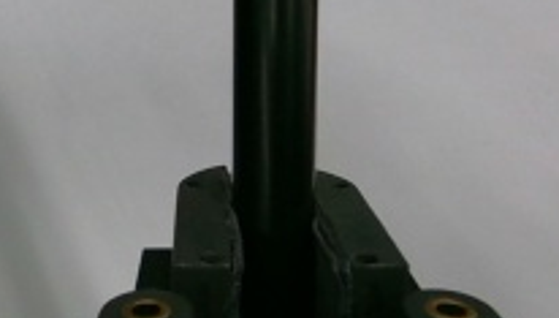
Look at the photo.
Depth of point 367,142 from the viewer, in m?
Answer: 0.271 m
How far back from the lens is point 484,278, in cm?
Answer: 23.2 cm
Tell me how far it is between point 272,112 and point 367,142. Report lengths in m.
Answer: 0.197 m
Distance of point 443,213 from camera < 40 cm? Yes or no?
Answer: Yes
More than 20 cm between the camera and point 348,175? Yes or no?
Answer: Yes
